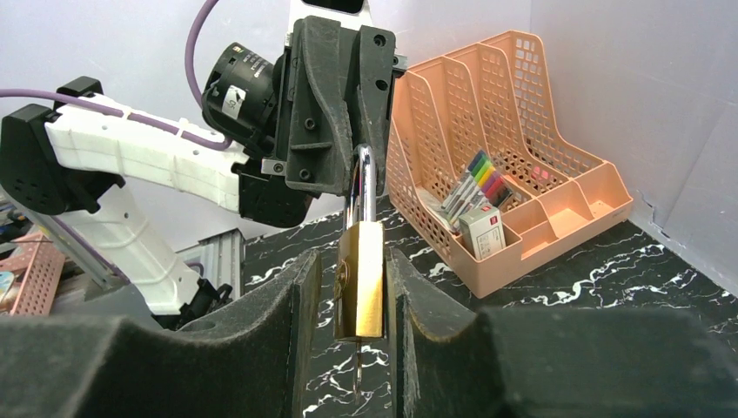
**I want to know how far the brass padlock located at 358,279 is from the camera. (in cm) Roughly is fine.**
13 centimetres

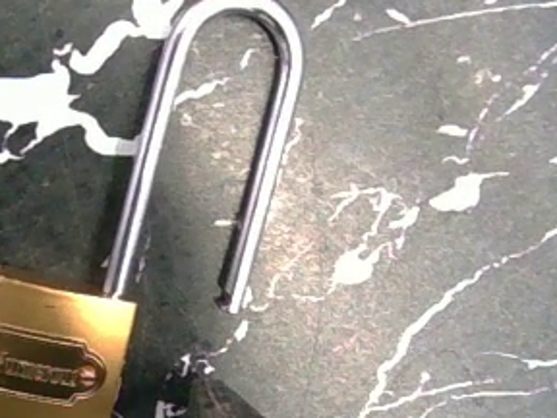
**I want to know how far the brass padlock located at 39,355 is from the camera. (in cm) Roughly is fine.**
13 centimetres

